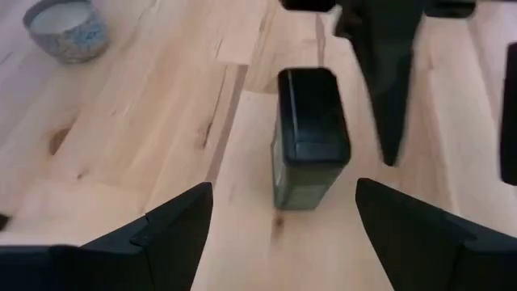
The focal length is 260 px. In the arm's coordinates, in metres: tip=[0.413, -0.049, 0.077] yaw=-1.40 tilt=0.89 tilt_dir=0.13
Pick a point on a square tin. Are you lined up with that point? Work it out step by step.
Square tin: pixel (308, 137)
Going straight down, the gripper lands at: (270, 237)
Error right in the picture ≈ 0.011 m
Error up in the picture ≈ 0.025 m
Picture right, in the arm's axes = (cos(yaw), sin(yaw)) = (cos(-1.40), sin(-1.40)) = (0.170, -0.985)
Picture up, in the arm's axes = (-sin(yaw), cos(yaw)) = (0.985, 0.170)
Move = error right × picture right + error up × picture up = 0.011 × (0.170, -0.985) + 0.025 × (0.985, 0.170) = (0.026, -0.007) m
Target = tip + move = (0.413, -0.049) + (0.026, -0.007) = (0.439, -0.056) m
Distance to move = √(0.026² + (-0.007)²) = 0.027 m
Lined up (within 0.02 m)? 0.027 ≥ 0.02, so no
